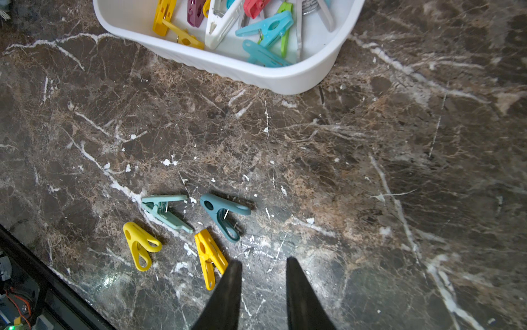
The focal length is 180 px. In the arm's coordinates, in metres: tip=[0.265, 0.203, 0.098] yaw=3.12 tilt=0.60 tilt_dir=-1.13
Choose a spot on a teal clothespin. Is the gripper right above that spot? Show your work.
Teal clothespin: pixel (154, 204)
Spot straight below the gripper: (290, 226)
Error right in the image ≈ -0.153 m
Error up in the image ≈ 0.015 m
Image right, in the arm's axes = (cos(yaw), sin(yaw)) = (cos(3.12), sin(3.12)) = (-1.000, 0.022)
Image up, in the arm's axes = (-sin(yaw), cos(yaw)) = (-0.022, -1.000)
Move = error right × image right + error up × image up = -0.153 × (-1.000, 0.022) + 0.015 × (-0.022, -1.000) = (0.153, -0.018) m
New position = tip + move = (0.265, 0.203) + (0.153, -0.018) = (0.418, 0.185) m
Distance to move = √(0.153² + (-0.018)²) = 0.154 m
Lined up (within 0.02 m)? 0.154 ≥ 0.02, so no
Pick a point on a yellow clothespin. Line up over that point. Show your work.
Yellow clothespin: pixel (211, 256)
Spot straight below the gripper: (290, 226)
Error right in the image ≈ -0.078 m
Error up in the image ≈ -0.031 m
Image right, in the arm's axes = (cos(yaw), sin(yaw)) = (cos(3.12), sin(3.12)) = (-1.000, 0.022)
Image up, in the arm's axes = (-sin(yaw), cos(yaw)) = (-0.022, -1.000)
Move = error right × image right + error up × image up = -0.078 × (-1.000, 0.022) + (-0.031) × (-0.022, -1.000) = (0.079, 0.029) m
New position = tip + move = (0.265, 0.203) + (0.079, 0.029) = (0.344, 0.232) m
Distance to move = √(0.079² + 0.029²) = 0.084 m
Lined up before the move (within 0.02 m)? 0.084 ≥ 0.02, so no
